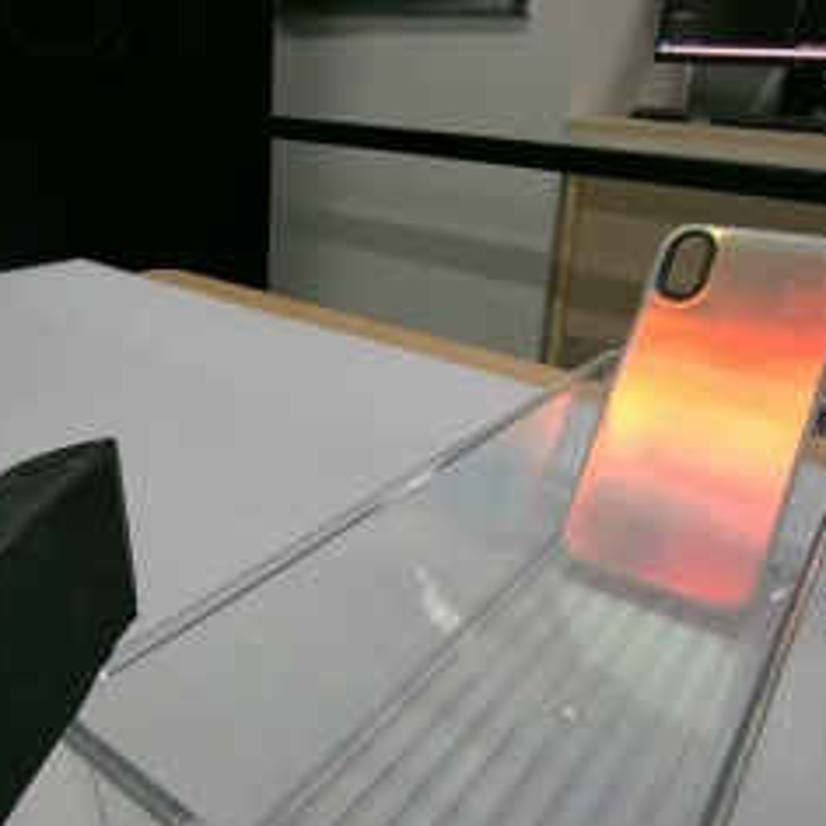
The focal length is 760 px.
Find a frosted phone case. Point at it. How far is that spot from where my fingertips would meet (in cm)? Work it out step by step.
Where the fingertips would meet: pixel (474, 463), depth ~ 11.2 cm
Frosted phone case: pixel (747, 292), depth ~ 29.0 cm
Ahead = object depth - fingertip depth = 29.0 - 11.2 = 17.8 cm
Right of the fingertips ~ 11.9 cm
Down from the fingertips ~ -5.5 cm
Straight-line distance = sqrt(ahead**2 + right**2 + down**2) = sqrt(17.8**2 + 11.9**2 + (-5.5)**2) = 22.1 cm
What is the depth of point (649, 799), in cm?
19.7
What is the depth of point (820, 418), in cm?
27.4
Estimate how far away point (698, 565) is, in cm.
27.2
